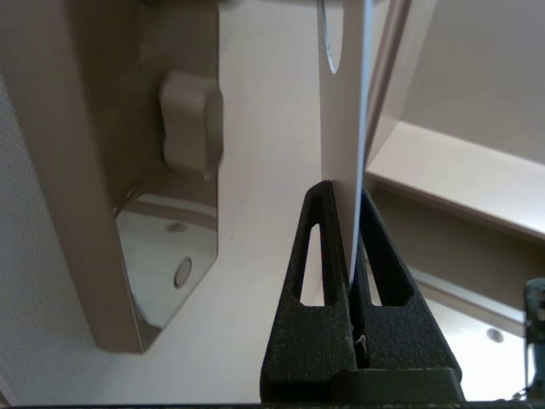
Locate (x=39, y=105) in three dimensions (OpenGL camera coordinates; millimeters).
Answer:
(-67, 29, -114)

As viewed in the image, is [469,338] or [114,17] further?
[469,338]

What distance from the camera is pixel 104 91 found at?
0.114 m

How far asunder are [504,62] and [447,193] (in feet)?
1.503

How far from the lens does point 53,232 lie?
147 mm

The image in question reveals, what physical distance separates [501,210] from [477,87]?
17.20 inches

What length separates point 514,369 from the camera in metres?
1.015

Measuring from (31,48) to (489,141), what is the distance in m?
1.402

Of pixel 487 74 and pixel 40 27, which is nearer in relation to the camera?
pixel 40 27

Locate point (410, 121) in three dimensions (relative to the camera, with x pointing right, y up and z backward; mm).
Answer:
(518, 309, -1350)

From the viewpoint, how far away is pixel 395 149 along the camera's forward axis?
1.231 m

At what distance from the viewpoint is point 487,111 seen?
1.187m

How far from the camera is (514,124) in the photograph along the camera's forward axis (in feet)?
3.795

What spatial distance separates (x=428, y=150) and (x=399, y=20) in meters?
0.501

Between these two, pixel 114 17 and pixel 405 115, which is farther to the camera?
pixel 405 115

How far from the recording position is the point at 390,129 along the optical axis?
4.140 feet

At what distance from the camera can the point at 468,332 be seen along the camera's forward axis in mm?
1103
